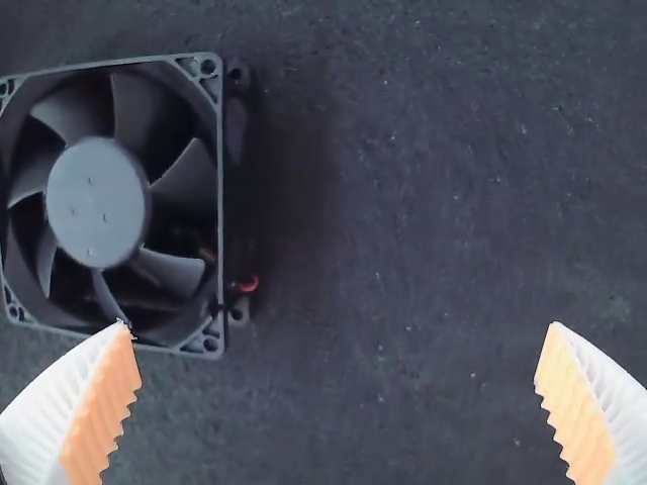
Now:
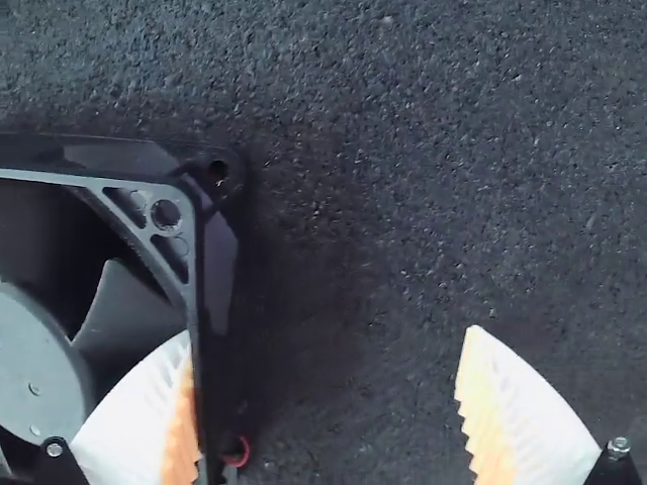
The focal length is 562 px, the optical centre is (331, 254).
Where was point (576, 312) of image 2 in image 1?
[482, 172]
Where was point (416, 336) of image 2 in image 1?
[371, 191]
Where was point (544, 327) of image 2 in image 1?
[459, 183]
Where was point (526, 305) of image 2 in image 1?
[443, 166]
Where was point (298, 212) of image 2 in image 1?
[293, 109]
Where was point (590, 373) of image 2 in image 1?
[503, 222]
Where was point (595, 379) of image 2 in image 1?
[509, 228]
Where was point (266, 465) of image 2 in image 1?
[270, 311]
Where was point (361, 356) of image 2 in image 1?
[335, 207]
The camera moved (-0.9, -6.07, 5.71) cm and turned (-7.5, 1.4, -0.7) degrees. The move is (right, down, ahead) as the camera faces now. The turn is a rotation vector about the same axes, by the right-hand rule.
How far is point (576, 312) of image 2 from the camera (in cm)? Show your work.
Same point in image 1: (482, 172)
Lens distortion: too large to triangulate
Estimated depth ≈ 11.1 cm
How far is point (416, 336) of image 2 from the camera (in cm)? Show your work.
Same point in image 1: (371, 191)
Lens distortion: small
Corrected for the turn = (371, 191) rotated by (7.5, -1.4, 0.7) degrees = (359, 116)
Shift in y = 116 − 336 = -220 px
Pixels from centre = 116 − 254 = -138 px
Depth = (focal length × move down − pixels from centre × move ahead) / shift = (562 × (-6.07) − (-138) × 5.71) / (-220) = (-3411.34 − (-787.98)) / (-220) = -2623.36 / (-220) = 11.9 cm
